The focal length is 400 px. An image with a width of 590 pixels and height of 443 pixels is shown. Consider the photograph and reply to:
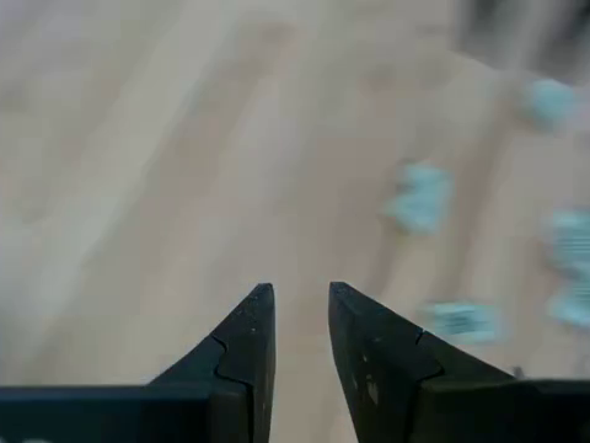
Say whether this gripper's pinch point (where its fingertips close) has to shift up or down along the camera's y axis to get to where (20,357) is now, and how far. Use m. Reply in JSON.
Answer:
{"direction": "down", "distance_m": 0.065}

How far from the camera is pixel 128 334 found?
25.0 centimetres

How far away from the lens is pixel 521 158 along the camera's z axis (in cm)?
35.3

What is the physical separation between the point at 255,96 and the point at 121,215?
0.143 m

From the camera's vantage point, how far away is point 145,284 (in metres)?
0.262

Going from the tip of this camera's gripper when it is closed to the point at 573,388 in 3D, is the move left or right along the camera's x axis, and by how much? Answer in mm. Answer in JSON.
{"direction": "right", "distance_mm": 24}

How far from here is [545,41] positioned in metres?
0.402

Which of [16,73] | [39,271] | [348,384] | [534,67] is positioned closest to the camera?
[348,384]

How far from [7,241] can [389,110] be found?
0.308 m

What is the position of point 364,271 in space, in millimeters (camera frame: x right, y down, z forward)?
(50, 36, 295)

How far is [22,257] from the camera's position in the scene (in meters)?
0.252

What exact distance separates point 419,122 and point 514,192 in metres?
0.096

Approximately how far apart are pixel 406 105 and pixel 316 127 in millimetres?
84

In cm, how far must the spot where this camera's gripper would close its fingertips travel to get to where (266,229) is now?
18.3

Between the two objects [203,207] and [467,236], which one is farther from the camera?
[467,236]

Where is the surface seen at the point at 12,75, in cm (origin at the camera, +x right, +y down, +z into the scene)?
(-22.1, -11.4, 29.2)

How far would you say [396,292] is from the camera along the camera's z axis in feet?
0.966

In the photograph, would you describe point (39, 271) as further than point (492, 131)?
No

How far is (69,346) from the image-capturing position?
241 millimetres

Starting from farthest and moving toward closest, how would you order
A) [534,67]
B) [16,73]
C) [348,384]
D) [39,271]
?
[534,67], [16,73], [39,271], [348,384]

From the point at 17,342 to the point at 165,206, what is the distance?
12.9 cm

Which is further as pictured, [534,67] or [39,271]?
[534,67]

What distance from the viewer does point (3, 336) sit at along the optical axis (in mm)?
235

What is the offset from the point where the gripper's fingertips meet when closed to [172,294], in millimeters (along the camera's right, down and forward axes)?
(-84, 29, 154)

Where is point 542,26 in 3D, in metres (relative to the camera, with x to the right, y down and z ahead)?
(0.239, -0.189, 0.406)

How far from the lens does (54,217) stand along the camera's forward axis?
264 mm

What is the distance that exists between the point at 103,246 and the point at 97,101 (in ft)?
0.388
